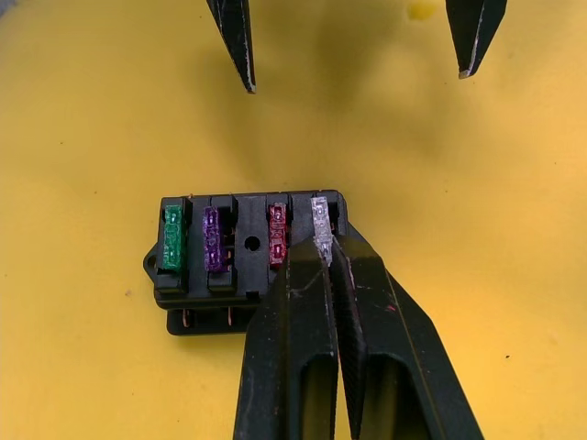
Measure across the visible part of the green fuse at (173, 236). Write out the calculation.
True span ≈ 2.3 cm
Opposite edges: (171, 270), (176, 204)
Span in pixels = √((176 − 171)² + (270 − 204)²) = 66 px
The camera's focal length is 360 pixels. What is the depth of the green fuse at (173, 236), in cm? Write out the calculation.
Distance from the camera = focal length × true span / span in pixels = 360 × 2.3 / 66 = 12.5 cm
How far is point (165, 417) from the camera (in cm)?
13.3
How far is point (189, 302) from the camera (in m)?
0.123
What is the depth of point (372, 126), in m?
0.160
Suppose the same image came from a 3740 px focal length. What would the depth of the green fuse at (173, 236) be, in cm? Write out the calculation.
Distance from the camera = focal length × true span / span in pixels = 3740 × 2.3 / 66 = 130.3 cm
